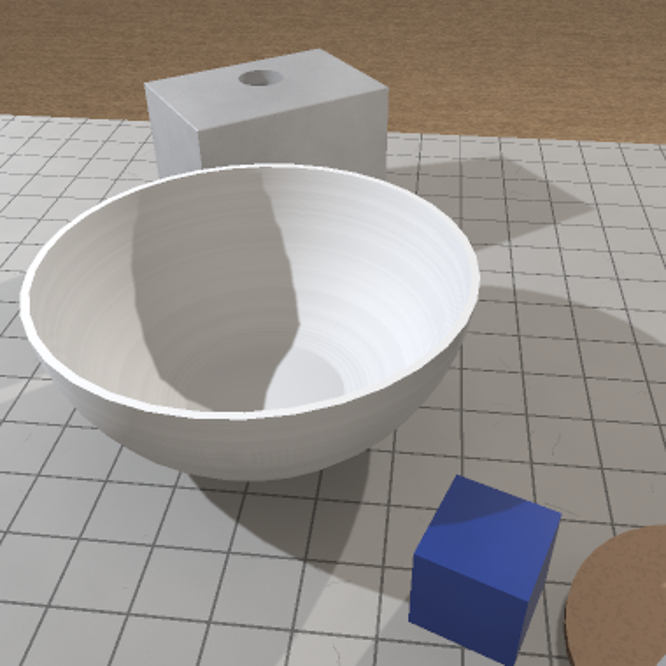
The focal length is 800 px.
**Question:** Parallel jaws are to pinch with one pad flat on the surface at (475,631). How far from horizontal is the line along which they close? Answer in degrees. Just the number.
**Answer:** 0

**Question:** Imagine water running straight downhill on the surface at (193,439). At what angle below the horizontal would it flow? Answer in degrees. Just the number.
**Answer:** 81

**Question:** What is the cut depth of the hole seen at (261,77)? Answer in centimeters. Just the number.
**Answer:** 0.7

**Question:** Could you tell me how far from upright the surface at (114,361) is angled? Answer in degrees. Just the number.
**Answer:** 39

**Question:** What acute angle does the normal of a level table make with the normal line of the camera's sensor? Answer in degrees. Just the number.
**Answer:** 52

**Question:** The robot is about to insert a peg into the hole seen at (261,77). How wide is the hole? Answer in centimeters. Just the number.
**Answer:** 2.4

